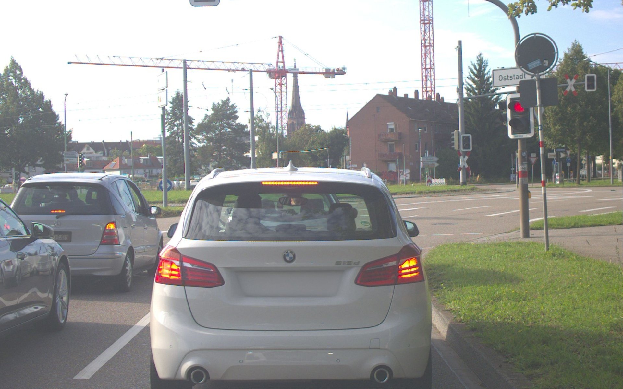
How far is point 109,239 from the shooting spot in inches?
552

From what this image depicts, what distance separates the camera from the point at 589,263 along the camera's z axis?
52.4ft

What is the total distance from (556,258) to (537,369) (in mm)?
9478

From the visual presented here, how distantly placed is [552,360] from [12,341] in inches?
185

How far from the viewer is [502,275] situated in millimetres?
14128

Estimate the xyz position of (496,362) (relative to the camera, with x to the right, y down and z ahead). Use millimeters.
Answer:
(1378, 1255, 8176)

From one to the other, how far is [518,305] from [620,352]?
9.93ft

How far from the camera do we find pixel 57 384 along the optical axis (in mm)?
8124

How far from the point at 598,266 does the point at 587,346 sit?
691 centimetres

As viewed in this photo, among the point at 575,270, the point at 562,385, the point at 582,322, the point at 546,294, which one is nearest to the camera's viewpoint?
the point at 562,385

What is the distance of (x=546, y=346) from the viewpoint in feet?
28.3

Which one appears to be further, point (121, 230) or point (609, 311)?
point (121, 230)

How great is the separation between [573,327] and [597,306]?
161 cm

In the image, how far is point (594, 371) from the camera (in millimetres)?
7532

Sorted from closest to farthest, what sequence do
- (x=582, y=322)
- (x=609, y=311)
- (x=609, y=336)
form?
(x=609, y=336), (x=582, y=322), (x=609, y=311)

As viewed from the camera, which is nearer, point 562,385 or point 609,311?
point 562,385

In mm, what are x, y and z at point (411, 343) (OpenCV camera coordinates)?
(595, 886, 6483)

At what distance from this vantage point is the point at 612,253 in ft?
59.4

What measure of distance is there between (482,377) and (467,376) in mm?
170

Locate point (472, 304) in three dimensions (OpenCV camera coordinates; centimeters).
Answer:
(167, 116, 1136)

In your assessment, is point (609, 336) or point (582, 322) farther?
point (582, 322)

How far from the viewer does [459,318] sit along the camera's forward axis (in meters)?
10.8

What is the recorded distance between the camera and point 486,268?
1535 cm
